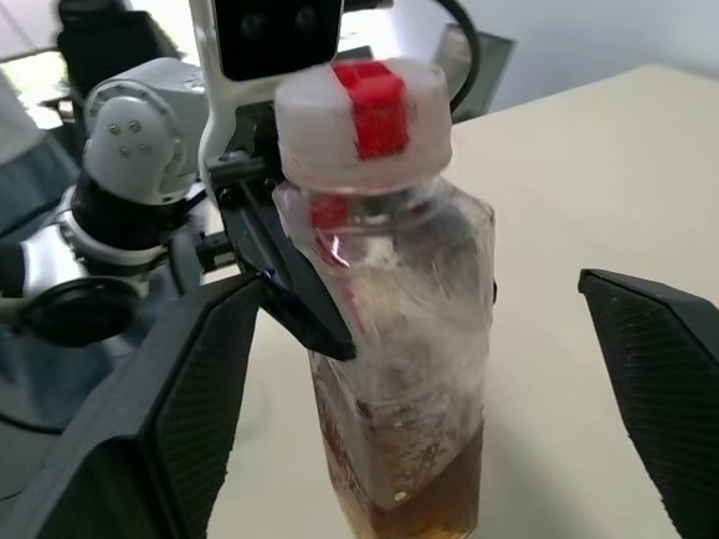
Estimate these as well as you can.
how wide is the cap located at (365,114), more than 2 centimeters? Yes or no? yes
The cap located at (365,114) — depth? Depth: 9.2 centimeters.
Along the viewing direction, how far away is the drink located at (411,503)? It's roughly 16.2 centimeters from the lens.
